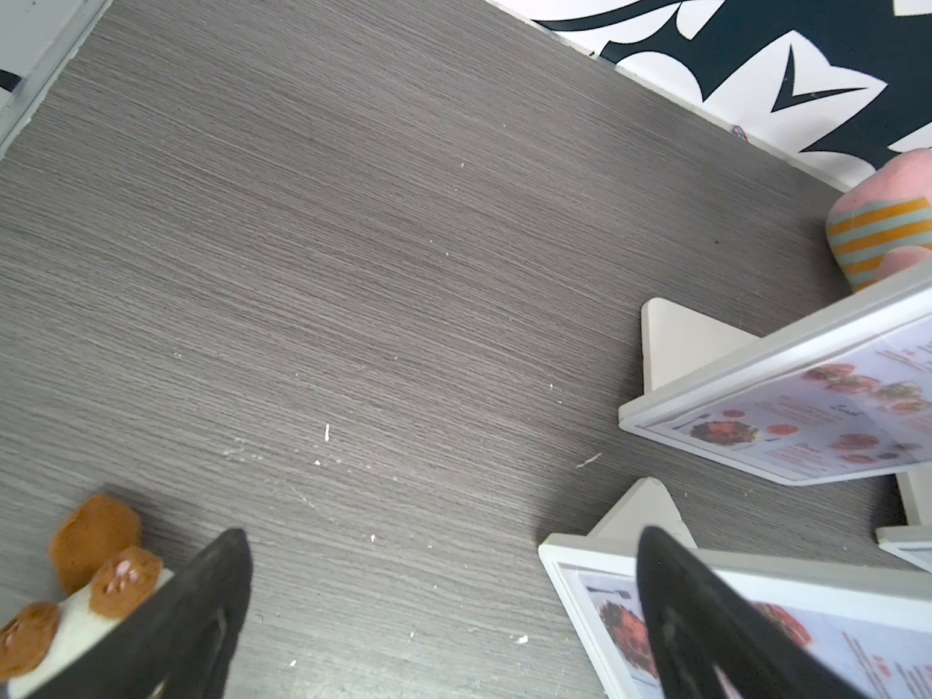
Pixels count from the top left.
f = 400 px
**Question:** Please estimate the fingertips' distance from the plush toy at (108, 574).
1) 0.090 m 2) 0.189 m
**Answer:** 2

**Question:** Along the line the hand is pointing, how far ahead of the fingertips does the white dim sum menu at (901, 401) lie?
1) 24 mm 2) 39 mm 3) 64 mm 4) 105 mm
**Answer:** 4

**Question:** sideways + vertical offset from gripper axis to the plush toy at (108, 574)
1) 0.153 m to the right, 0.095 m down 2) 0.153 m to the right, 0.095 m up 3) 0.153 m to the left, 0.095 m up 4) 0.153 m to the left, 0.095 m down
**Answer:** 4

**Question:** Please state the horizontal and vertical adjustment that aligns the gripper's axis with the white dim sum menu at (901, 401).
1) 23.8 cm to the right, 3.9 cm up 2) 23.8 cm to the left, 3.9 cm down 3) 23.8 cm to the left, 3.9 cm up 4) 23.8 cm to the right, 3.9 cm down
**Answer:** 4

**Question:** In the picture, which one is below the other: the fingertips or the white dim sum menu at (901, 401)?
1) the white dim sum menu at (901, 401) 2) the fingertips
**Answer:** 2

